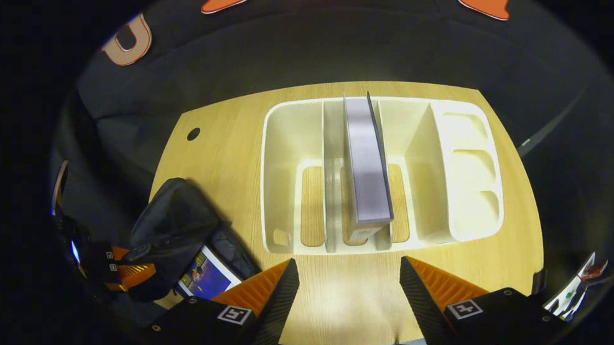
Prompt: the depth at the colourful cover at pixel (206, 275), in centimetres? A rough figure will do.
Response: 32 cm

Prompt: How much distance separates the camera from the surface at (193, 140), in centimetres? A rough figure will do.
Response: 56 cm

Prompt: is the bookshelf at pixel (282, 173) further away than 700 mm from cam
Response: nope

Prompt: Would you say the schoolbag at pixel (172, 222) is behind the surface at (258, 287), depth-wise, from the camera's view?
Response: yep

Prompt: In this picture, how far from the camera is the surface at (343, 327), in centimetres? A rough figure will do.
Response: 25 cm

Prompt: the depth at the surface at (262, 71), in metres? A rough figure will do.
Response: 0.48 m

